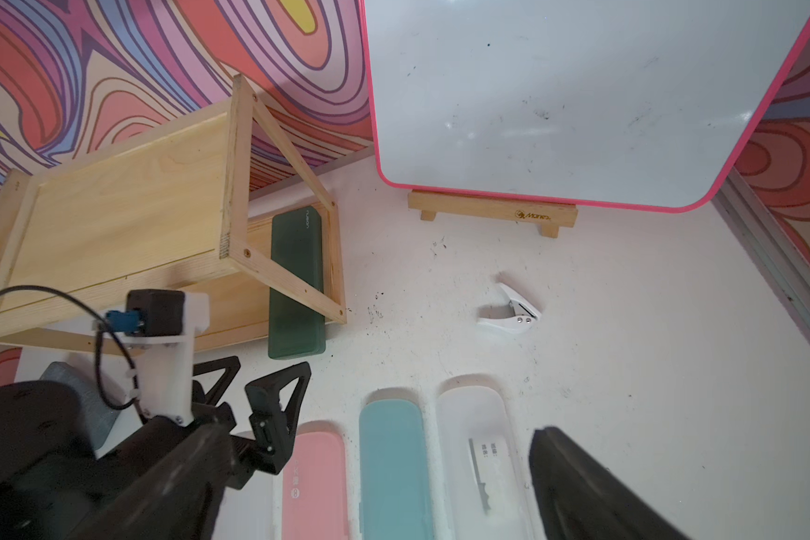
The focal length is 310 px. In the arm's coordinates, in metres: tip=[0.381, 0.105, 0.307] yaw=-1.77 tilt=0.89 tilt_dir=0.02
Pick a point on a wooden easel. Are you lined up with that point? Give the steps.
Wooden easel: at (551, 215)
Where the gripper would land, going straight down: (451, 420)
Gap right in the image ≈ 0.128 m
Gap up in the image ≈ 0.197 m
Image right, in the arm's axes = (cos(yaw), sin(yaw)) = (cos(-1.77), sin(-1.77)) = (-0.198, -0.980)
Image up, in the arm's axes = (-sin(yaw), cos(yaw)) = (0.980, -0.198)
Move = gap right · image right + gap up · image up = 0.128 · (-0.198, -0.980) + 0.197 · (0.980, -0.198) = (0.168, -0.164) m
Target = tip + move = (0.381, 0.105) + (0.168, -0.164) = (0.549, -0.059) m
Length of the move = √(0.168² + (-0.164)²) = 0.235 m
Lined up (within 0.02 m)? 0.235 ≥ 0.02, so no
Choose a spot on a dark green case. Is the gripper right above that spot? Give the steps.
Dark green case: at (294, 322)
Where the gripper would land, going straight down: (451, 420)
Gap right in the image ≈ -0.187 m
Gap up in the image ≈ 0.103 m
Image right, in the arm's axes = (cos(yaw), sin(yaw)) = (cos(-1.77), sin(-1.77)) = (-0.198, -0.980)
Image up, in the arm's axes = (-sin(yaw), cos(yaw)) = (0.980, -0.198)
Move = gap right · image right + gap up · image up = -0.187 · (-0.198, -0.980) + 0.103 · (0.980, -0.198) = (0.138, 0.163) m
Target = tip + move = (0.381, 0.105) + (0.138, 0.163) = (0.519, 0.268) m
Length of the move = √(0.138² + 0.163²) = 0.214 m
Lined up (within 0.02 m)? 0.214 ≥ 0.02, so no
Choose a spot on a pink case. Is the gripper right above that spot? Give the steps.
Pink case: at (313, 506)
Where the gripper would land, going straight down: (451, 420)
Gap right in the image ≈ -0.161 m
Gap up in the image ≈ -0.087 m
Image right, in the arm's axes = (cos(yaw), sin(yaw)) = (cos(-1.77), sin(-1.77)) = (-0.198, -0.980)
Image up, in the arm's axes = (-sin(yaw), cos(yaw)) = (0.980, -0.198)
Move = gap right · image right + gap up · image up = -0.161 · (-0.198, -0.980) + (-0.087) · (0.980, -0.198) = (-0.053, 0.175) m
Target = tip + move = (0.381, 0.105) + (-0.053, 0.175) = (0.328, 0.280) m
Length of the move = √((-0.053)² + 0.175²) = 0.183 m
Lined up (within 0.02 m)? 0.183 ≥ 0.02, so no
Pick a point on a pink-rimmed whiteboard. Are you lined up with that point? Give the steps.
Pink-rimmed whiteboard: at (585, 96)
Where the gripper would land, going straight down: (451, 420)
Gap right in the image ≈ 0.151 m
Gap up in the image ≈ 0.261 m
Image right, in the arm's axes = (cos(yaw), sin(yaw)) = (cos(-1.77), sin(-1.77)) = (-0.198, -0.980)
Image up, in the arm's axes = (-sin(yaw), cos(yaw)) = (0.980, -0.198)
Move = gap right · image right + gap up · image up = 0.151 · (-0.198, -0.980) + 0.261 · (0.980, -0.198) = (0.226, -0.200) m
Target = tip + move = (0.381, 0.105) + (0.226, -0.200) = (0.607, -0.095) m
Length of the move = √(0.226² + (-0.200)²) = 0.302 m
Lined up (within 0.02 m)? 0.302 ≥ 0.02, so no
